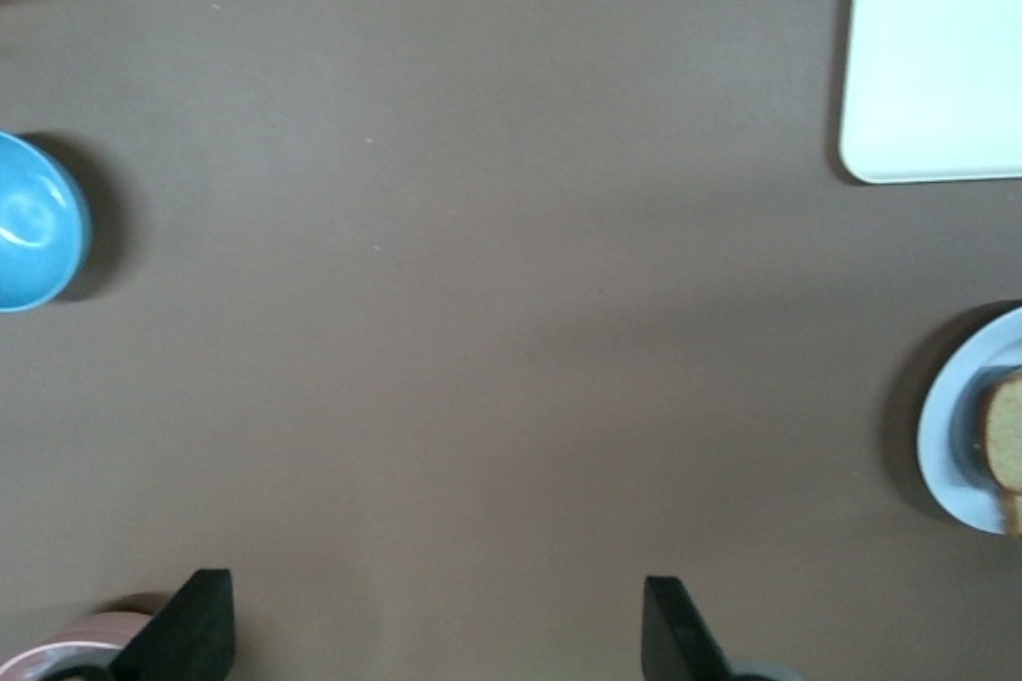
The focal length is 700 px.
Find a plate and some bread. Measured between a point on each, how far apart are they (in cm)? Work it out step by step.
Plate: pixel (1013, 342), depth ≈ 58.7 cm
Bread: pixel (1019, 405), depth ≈ 58.3 cm
Difference in the image plane ≈ 5.3 cm
Depth difference = 58.7 - 58.3 = 0.4 cm
Distance = √(difference in the image plane² + depth difference²) = √(5.3² + 0.4²) = 5.3 cm
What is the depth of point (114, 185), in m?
0.558
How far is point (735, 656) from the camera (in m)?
0.691
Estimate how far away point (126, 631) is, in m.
0.596
